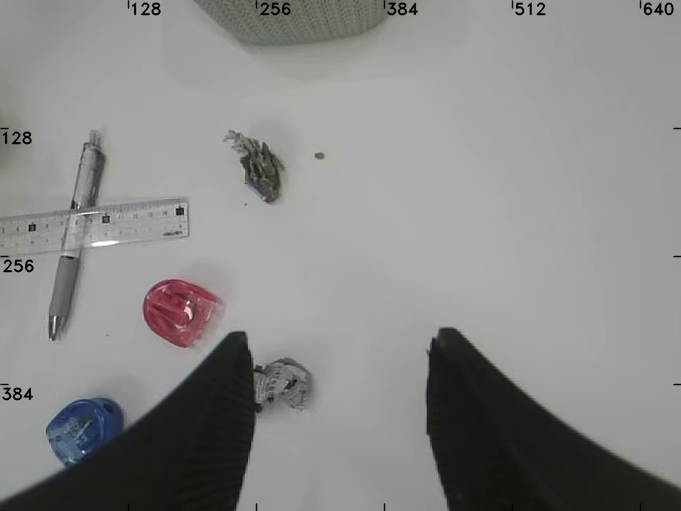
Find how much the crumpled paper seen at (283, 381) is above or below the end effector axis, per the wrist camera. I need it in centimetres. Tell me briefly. I'd say 12.0 cm down.
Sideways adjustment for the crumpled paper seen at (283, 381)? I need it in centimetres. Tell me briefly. 2.8 cm left, approximately.
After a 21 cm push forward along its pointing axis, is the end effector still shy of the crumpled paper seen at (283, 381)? No.
